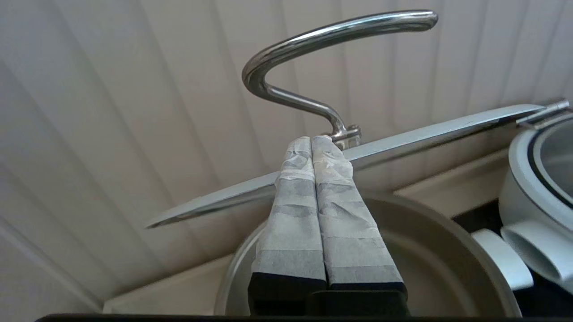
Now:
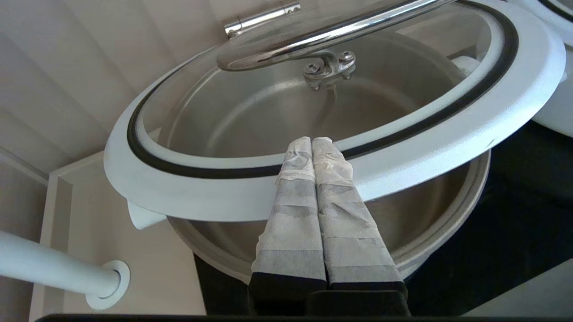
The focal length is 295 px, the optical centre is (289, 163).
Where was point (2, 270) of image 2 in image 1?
out of view
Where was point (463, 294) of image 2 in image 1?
out of view
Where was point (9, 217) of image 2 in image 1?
out of view
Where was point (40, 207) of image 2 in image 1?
out of view
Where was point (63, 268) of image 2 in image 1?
out of view
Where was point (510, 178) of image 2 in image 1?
out of view
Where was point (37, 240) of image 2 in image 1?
out of view
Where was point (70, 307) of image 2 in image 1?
out of view
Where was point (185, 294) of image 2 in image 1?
out of view
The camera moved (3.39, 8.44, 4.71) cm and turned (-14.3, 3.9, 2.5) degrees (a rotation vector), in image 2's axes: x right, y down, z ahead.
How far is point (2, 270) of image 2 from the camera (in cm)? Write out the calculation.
Match in image 1: out of view, so can't triangulate
Depth by eye ≈ 24.5 cm
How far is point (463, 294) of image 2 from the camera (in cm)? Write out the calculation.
Match in image 1: out of view, so can't triangulate
Depth by eye ≈ 29.2 cm
